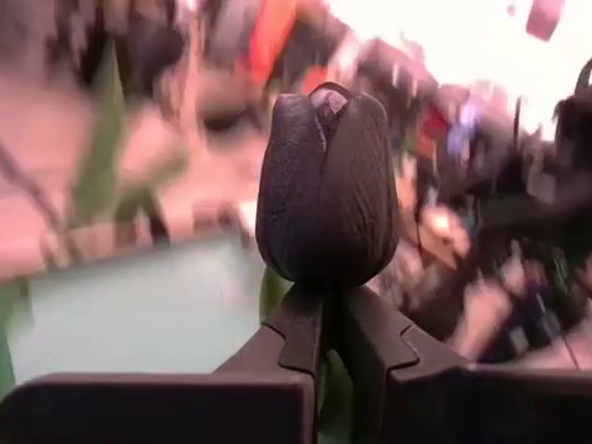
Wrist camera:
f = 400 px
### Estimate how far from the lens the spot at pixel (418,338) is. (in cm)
6.9 cm

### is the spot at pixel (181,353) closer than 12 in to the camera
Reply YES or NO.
NO

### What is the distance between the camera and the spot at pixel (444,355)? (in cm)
6.3 cm

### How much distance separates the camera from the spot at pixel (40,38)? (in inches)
128.4 in

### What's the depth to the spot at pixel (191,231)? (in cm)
64.7 cm

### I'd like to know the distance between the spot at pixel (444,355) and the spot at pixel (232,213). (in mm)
715 mm

